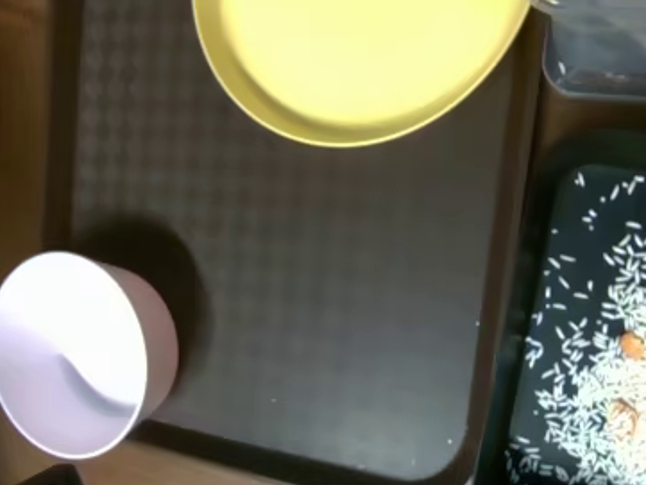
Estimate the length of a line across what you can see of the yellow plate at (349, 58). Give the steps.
True size ≈ 15.3 cm
Edge pixels: (210, 63), (496, 63)
Apparent size = 496 - 210 = 286 px
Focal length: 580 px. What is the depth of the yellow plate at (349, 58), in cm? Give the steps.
Depth = focal length × true size / apparent size = 580 × 15.3 / 286 = 31.0 cm
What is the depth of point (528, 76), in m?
0.28
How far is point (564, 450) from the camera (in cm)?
28.7
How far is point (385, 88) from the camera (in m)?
0.30
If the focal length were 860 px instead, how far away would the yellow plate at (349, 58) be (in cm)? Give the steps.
Depth = focal length × true size / apparent size = 860 × 15.3 / 286 = 46.0 cm
